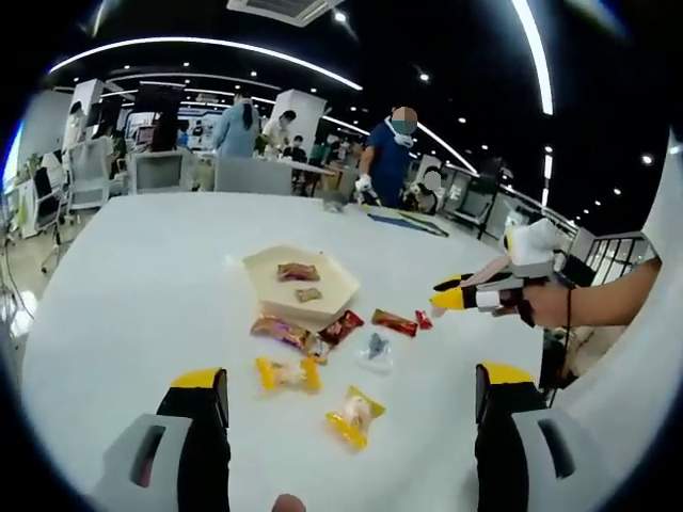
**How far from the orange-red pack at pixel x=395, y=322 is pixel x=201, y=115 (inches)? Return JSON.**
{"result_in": 282.7}

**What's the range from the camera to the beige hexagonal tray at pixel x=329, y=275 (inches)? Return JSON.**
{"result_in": 18.3}

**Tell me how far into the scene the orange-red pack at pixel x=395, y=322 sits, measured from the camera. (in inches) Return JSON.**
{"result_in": 15.2}

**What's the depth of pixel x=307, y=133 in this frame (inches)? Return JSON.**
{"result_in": 195.8}

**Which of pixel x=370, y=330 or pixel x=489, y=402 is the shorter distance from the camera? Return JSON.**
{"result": "pixel x=489, y=402"}

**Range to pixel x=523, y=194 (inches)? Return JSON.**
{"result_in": 176.0}

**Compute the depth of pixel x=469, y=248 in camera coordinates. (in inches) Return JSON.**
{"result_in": 49.3}

